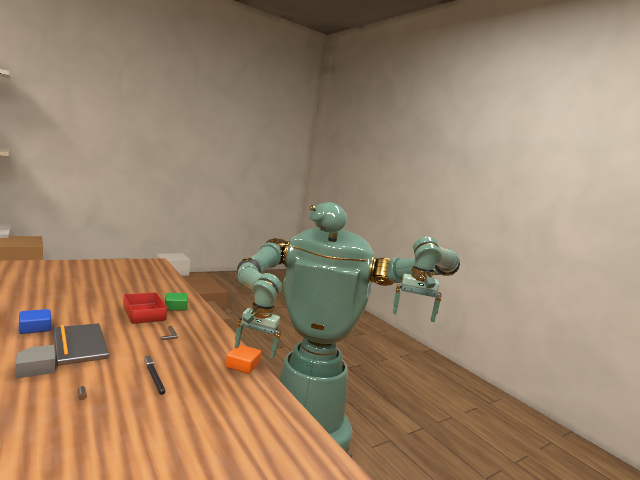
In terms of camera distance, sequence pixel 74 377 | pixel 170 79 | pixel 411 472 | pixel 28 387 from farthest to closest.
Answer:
pixel 170 79, pixel 411 472, pixel 74 377, pixel 28 387

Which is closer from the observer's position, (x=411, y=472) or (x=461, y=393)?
(x=411, y=472)

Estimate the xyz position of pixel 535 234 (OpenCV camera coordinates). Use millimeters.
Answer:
(1544, -39, 2943)

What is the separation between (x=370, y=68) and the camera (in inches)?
173.21

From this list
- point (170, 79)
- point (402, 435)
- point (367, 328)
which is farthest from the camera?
point (170, 79)

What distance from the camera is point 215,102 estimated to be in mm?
4493

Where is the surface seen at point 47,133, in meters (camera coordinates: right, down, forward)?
(-2.471, -0.966, 3.725)

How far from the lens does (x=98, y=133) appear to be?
12.953ft

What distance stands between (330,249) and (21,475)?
1187 mm

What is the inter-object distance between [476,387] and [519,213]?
1.349 metres

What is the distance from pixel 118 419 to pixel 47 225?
359.4 cm

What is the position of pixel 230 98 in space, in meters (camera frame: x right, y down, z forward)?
(-0.997, -1.576, 4.574)

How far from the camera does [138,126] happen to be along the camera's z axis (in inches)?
162.47

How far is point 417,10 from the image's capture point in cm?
386.9

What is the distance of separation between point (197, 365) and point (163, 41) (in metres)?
3.802

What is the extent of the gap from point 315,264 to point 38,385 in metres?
1.022

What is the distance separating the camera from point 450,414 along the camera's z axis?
270.8 cm

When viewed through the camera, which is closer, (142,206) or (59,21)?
(59,21)

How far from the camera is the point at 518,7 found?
3.064m

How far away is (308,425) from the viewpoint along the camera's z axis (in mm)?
1115

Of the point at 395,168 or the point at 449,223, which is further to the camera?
the point at 395,168

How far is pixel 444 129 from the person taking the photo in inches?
141.80

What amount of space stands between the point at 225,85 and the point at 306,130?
1.155 m
